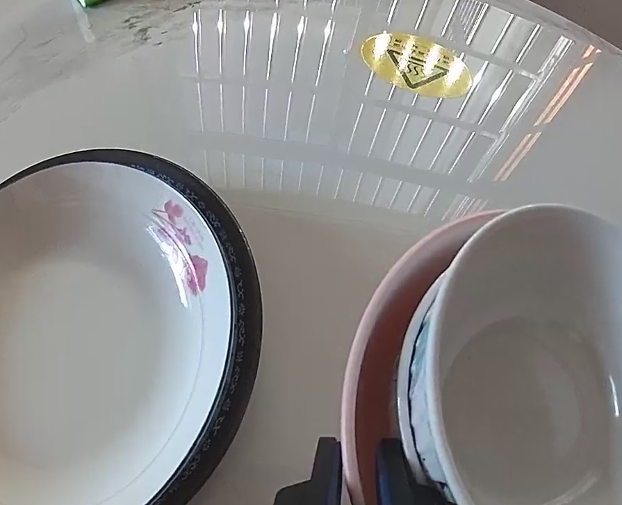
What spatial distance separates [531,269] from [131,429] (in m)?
0.164

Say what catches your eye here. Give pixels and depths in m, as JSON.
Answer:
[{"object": "dark-rimmed plate", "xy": [243, 342], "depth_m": 0.158}, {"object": "white bowl", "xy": [566, 384], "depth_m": 0.133}, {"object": "rose plate", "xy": [59, 349], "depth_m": 0.168}, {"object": "table", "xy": [330, 183], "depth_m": 0.247}, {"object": "pink plate", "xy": [365, 356], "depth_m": 0.114}]

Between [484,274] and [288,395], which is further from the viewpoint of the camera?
[288,395]

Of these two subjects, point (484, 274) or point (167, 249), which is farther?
point (167, 249)

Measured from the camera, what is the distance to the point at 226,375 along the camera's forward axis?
0.146 metres

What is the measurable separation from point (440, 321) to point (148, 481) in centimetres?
11.4

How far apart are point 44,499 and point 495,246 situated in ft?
0.629

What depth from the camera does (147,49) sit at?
0.307 meters

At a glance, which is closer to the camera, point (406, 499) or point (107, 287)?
point (406, 499)

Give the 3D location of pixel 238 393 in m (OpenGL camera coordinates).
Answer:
(-0.028, -0.052, -0.151)

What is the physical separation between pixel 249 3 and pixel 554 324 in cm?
37.7

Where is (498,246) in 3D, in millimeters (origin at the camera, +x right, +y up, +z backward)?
(55, 3, -119)

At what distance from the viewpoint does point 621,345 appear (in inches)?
4.99

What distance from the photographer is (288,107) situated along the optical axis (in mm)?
279

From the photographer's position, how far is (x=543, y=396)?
0.433ft

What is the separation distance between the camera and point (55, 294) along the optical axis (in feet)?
0.592

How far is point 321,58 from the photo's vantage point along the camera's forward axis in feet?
1.037

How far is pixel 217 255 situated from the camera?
0.170m
